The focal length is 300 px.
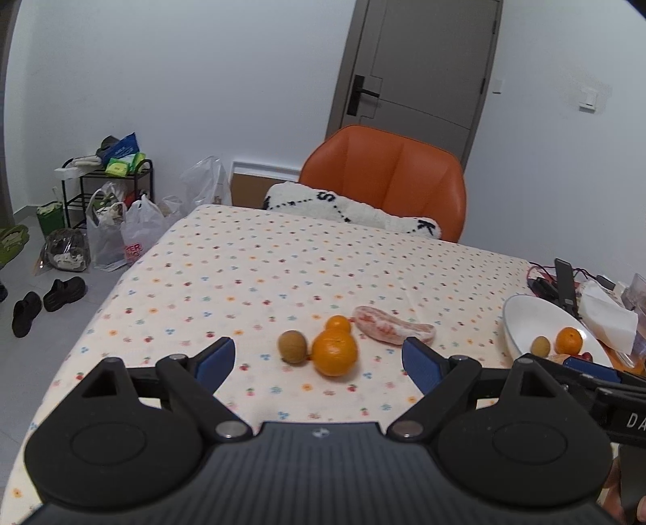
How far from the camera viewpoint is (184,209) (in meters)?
1.53

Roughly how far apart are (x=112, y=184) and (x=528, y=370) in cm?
189.1

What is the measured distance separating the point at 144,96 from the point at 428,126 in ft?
5.57

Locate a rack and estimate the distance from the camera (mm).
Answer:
(116, 176), 1361 mm

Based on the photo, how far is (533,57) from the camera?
94.2 cm

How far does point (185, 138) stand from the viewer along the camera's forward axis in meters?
1.51

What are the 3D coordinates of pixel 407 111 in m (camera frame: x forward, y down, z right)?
(1.498, -0.903, 0.496)

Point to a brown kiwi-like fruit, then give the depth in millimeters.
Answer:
(292, 347), 238 millimeters

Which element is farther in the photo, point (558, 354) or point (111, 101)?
point (111, 101)

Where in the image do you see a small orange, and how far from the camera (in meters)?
(337,324), 0.270 meters

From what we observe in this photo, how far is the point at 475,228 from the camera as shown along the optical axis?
1.54 meters

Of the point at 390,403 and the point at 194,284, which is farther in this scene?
the point at 194,284

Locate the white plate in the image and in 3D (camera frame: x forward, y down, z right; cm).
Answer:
(524,319), at (33.7, 6.8, 27.9)

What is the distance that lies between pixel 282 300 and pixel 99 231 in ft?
4.79

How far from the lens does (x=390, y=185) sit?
2.785ft

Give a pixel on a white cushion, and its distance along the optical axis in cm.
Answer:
(351, 209), 77.6 cm

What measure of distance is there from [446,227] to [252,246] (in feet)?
1.79

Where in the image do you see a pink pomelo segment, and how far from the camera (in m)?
(393, 329), 0.276 m

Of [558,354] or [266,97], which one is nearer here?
[558,354]

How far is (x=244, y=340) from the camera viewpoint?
256mm

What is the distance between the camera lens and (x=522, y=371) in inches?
3.08

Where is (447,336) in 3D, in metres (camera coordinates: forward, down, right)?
(0.312, 0.075, 0.144)

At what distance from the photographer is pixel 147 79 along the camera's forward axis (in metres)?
1.28
